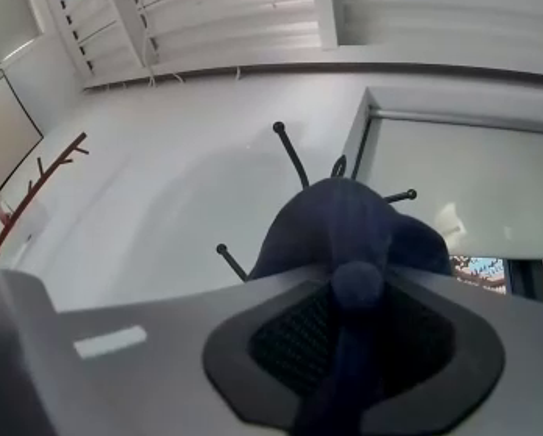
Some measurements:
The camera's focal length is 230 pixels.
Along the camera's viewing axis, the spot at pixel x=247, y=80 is 147.0 cm out.
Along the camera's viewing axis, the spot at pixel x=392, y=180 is 87.0 cm out.
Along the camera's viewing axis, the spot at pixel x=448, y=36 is 75.5 cm out.
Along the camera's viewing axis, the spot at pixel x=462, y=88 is 77.6 cm out.
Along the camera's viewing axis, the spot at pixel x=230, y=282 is 70.5 cm out.
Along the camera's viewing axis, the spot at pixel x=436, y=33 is 78.1 cm out.
